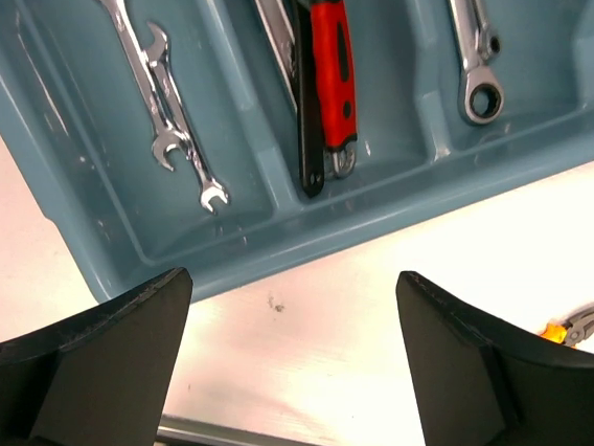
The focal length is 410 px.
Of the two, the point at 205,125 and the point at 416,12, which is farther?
the point at 205,125

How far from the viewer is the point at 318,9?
0.266 m

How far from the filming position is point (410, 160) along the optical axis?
0.314m

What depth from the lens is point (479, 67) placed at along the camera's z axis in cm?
31.7

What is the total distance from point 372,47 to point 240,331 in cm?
26.4

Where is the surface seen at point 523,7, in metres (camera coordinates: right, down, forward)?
(0.171, -0.163, 0.305)

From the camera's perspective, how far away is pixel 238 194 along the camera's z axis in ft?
1.094

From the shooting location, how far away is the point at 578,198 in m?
0.366

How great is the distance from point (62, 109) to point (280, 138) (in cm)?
14.1

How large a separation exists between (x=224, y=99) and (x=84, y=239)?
140 mm

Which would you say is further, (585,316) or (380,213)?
(585,316)

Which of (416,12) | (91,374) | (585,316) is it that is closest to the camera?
(91,374)

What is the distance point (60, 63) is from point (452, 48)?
28.6cm

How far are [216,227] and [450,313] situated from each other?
0.251 m

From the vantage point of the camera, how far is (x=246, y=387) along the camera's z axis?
39.1cm

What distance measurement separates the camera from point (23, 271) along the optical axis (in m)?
0.350

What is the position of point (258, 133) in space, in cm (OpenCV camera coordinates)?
(-2.5, -5.9, 27.4)

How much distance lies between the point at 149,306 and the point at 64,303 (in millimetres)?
300

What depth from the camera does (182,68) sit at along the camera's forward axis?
1.014 feet

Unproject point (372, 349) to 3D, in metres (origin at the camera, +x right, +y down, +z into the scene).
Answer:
(0.073, 0.122, 0.389)

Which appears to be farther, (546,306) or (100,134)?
(546,306)

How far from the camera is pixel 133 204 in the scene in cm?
31.2

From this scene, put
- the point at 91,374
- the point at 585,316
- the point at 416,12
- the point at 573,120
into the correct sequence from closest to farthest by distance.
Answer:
the point at 91,374, the point at 416,12, the point at 573,120, the point at 585,316
